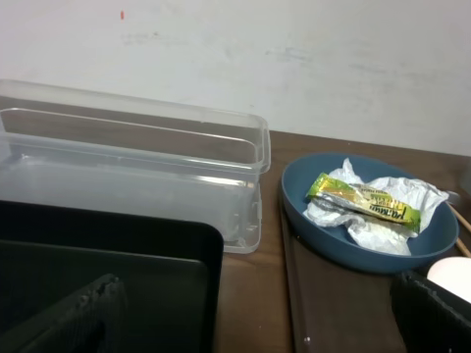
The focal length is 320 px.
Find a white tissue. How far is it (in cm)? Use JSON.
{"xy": [379, 235], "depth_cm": 36.1}
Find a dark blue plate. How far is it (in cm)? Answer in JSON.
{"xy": [331, 240], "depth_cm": 31.3}
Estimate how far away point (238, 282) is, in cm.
30.1
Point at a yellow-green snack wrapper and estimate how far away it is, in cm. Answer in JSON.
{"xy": [362, 199], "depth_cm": 39.8}
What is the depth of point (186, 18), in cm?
51.3
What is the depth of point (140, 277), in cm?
28.5
